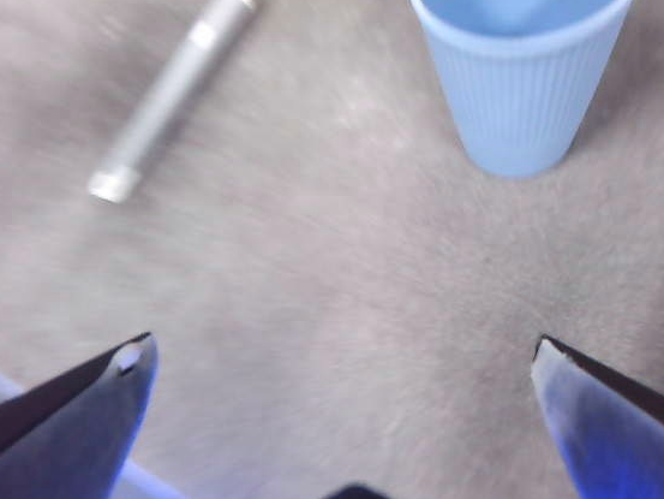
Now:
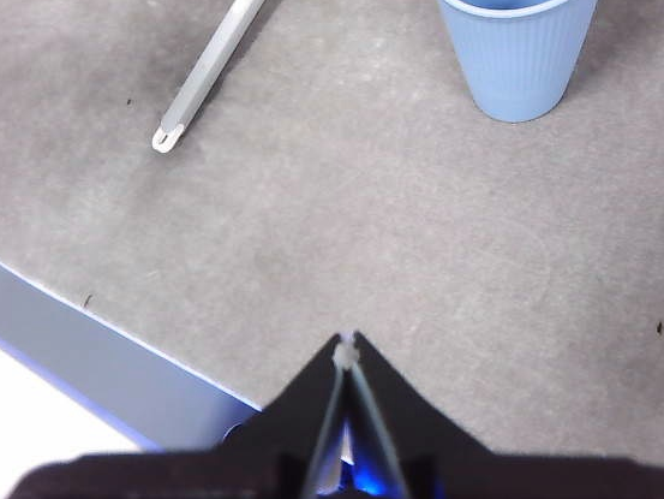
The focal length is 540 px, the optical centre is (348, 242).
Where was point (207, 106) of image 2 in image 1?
[159, 147]
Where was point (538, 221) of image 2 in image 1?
[542, 297]
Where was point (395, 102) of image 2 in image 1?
[375, 150]
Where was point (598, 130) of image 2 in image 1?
[610, 190]
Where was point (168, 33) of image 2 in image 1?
[122, 63]
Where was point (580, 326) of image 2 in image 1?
hidden
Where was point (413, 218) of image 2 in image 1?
[395, 287]
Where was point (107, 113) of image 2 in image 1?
[47, 152]
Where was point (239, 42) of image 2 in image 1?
[200, 76]
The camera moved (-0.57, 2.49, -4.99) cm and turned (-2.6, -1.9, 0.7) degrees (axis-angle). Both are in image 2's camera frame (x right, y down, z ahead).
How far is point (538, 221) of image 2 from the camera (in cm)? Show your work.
Same point in image 1: (542, 297)
Lens distortion: small
Without the rotation = (542, 297) rotated by (2.6, 1.9, -0.7) degrees = (562, 270)
Parallax in y = 270 - 221 = 49 px
Pixels from centre = 270 - 242 = 28 px
Depth = (focal length * move down - pixels from centre * move ahead) / parallax = (540 * 2.49 - 28 * (-4.99)) / 49 = (1344.6 - (-139.72)) / 49 = 1484.32 / 49 = 30.3 cm
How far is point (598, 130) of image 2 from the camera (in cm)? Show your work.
Same point in image 1: (610, 190)
Lens distortion: small
Without the rotation = (610, 190) rotated by (2.6, 1.9, -0.7) degrees = (633, 161)
Parallax in x = 633 - 598 = 35 px
Pixels from centre = 633 - 348 = 285 px
Depth = (focal length * move right - pixels from centre * move ahead) / parallax = (540 * (-0.57) - 285 * (-4.99)) / 35 = (-307.8 - (-1422.15)) / 35 = 1114.35 / 35 = 31.8 cm
